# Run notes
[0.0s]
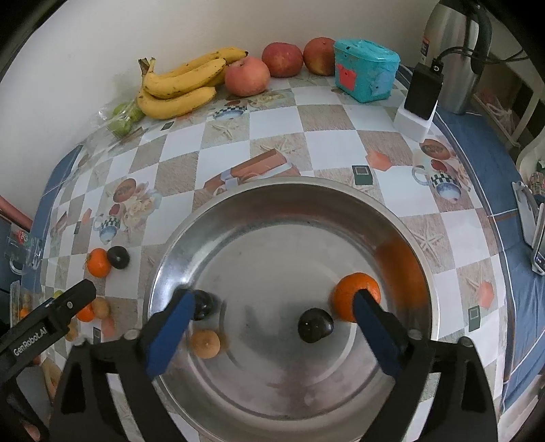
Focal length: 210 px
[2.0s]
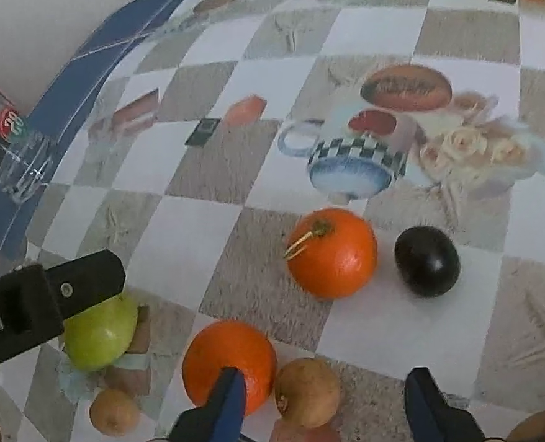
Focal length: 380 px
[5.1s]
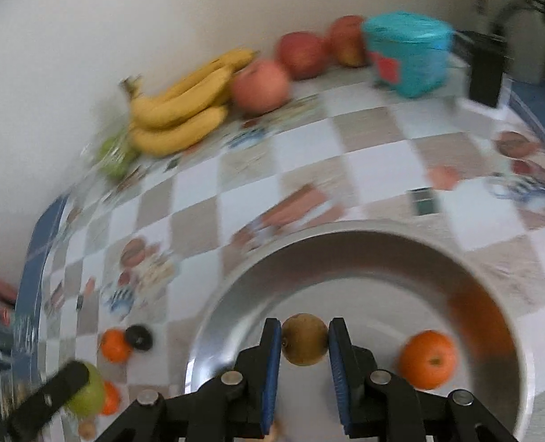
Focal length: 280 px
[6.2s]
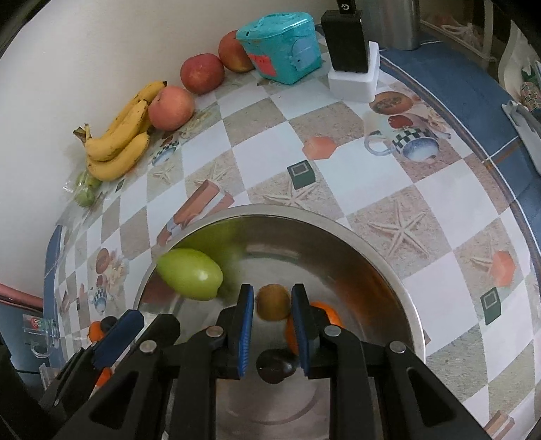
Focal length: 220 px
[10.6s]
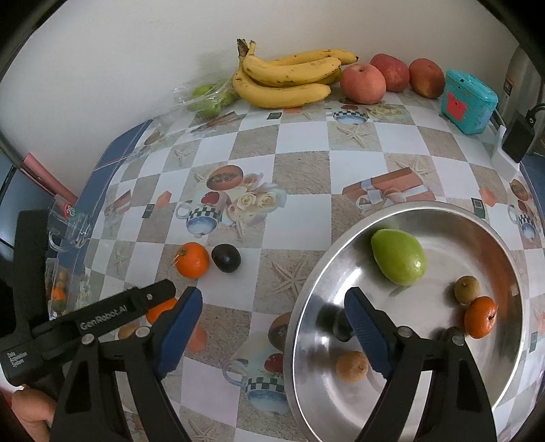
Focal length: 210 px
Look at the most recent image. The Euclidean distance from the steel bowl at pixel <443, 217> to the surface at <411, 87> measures 306 millimeters.
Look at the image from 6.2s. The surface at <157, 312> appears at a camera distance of 171 millimeters.
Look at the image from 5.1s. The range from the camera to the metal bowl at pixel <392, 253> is 172 millimeters.
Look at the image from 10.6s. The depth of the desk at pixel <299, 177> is 228 millimeters.
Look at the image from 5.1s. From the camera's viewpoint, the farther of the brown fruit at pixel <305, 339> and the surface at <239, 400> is the brown fruit at pixel <305, 339>.
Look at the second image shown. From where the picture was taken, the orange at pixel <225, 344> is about 138 millimeters away.
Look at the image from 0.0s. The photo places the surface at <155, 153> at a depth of 265 millimeters.
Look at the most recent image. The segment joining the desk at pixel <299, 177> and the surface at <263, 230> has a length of 74 millimeters.
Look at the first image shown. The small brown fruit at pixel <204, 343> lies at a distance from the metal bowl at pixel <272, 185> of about 142 millimeters.
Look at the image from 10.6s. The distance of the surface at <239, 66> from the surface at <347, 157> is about 265 millimeters.
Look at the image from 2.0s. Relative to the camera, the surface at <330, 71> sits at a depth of 236 millimeters.
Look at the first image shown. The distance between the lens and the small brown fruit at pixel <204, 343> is 143 millimeters.
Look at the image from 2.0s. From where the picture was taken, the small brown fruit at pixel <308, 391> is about 125 millimeters away.
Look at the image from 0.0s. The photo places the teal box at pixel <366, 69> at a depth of 190 millimeters.
